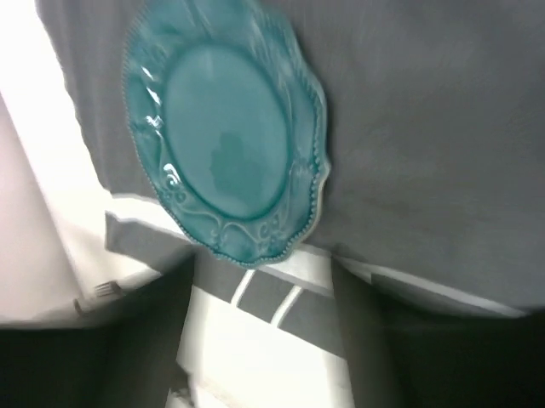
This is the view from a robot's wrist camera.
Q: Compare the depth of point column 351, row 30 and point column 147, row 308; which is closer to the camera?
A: point column 147, row 308
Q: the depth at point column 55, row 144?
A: approx. 52.3 cm
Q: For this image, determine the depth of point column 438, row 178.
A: approx. 18.0 cm
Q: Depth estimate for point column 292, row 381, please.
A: approx. 34.8 cm
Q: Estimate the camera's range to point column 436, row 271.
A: approx. 20.0 cm
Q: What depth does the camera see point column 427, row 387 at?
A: approx. 6.0 cm
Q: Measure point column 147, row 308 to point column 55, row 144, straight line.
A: approx. 54.2 cm
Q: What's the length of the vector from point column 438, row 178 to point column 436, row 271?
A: approx. 5.8 cm
